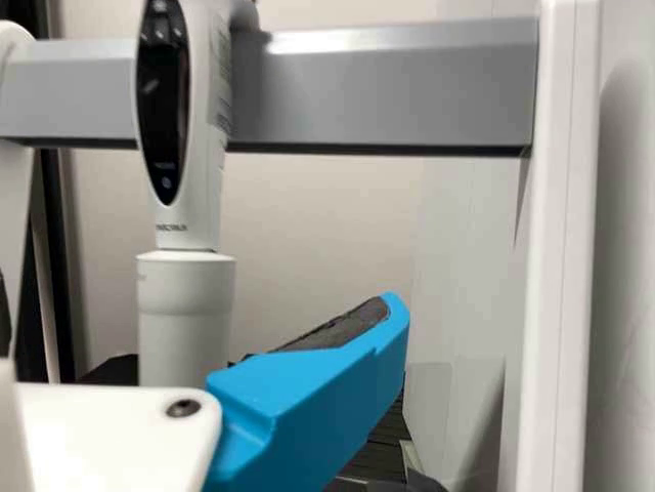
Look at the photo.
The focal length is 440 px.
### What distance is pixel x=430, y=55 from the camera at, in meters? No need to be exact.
Pixel x=430, y=55 sits about 0.17 meters away.

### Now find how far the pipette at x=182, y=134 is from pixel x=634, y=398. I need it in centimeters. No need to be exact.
They're about 19 centimeters apart.

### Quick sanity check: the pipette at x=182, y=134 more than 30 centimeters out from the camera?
no

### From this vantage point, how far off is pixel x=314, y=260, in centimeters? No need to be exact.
Around 87 centimeters.

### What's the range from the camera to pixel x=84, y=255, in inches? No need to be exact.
The depth is 39 inches.

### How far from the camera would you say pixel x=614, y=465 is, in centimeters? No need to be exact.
About 18 centimeters.

